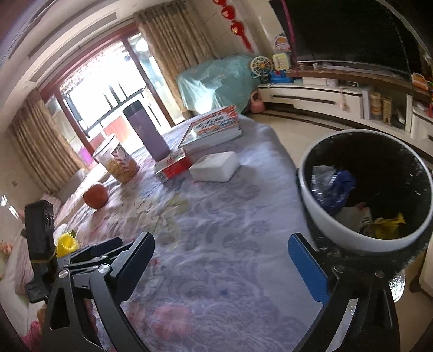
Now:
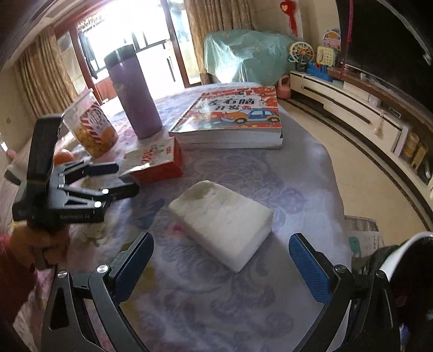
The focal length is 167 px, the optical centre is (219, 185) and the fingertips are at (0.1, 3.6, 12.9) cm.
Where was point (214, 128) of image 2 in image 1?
[203, 136]
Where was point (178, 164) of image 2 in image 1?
[188, 160]
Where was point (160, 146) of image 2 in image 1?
[175, 154]
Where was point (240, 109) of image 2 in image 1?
[215, 123]
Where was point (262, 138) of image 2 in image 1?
[230, 133]
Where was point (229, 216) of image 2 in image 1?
[216, 159]
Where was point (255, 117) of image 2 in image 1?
[224, 124]
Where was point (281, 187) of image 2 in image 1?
[243, 150]
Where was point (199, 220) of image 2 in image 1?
[204, 165]
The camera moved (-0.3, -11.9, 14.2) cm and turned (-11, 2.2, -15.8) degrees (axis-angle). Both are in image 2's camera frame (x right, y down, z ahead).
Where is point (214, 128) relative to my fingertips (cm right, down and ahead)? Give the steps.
Same point in image 1: (203, 136)
Lens distortion: small
With the camera's turn undone = (203, 136) rotated by (11, -2.2, 15.8) degrees = (215, 95)
Disparity in y = 95 - 128 = -33 px
Pixels from centre = 95 - 185 = -90 px
Depth = (focal length × move down - pixels from centre × move ahead) / disparity = (167 × (-11.9) - (-90) × 14.2) / (-33) = (-1987.3 - (-1278)) / (-33) = -709.3 / (-33) = 21.5 cm
Right of the camera ≈ -0.7 cm
Down from the camera ≈ -7.8 cm
Offset = (right, down, depth) - fingertips = (-0.7, -7.8, 21.5) - (0.1, 3.6, 12.9) = (-0.8, -11.4, 8.6) cm
Between the fingers? no
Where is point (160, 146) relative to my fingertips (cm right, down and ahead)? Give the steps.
Same point in image 1: (175, 154)
Lens distortion: small
With the camera's turn undone = (175, 154) rotated by (11, -2.2, 15.8) degrees = (181, 106)
Disparity in y = 106 - 146 = -40 px
Pixels from centre = 106 - 185 = -79 px
Depth = (focal length × move down - pixels from centre × move ahead) / disparity = (167 × (-11.9) - (-79) × 14.2) / (-40) = (-1987.3 - (-1121.8)) / (-40) = -865.5 / (-40) = 21.6 cm
Right of the camera ≈ -8.2 cm
Down from the camera ≈ -5.4 cm
Offset = (right, down, depth) - fingertips = (-8.2, -5.4, 21.6) - (0.1, 3.6, 12.9) = (-8.3, -9.0, 8.7) cm
Between the fingers? no
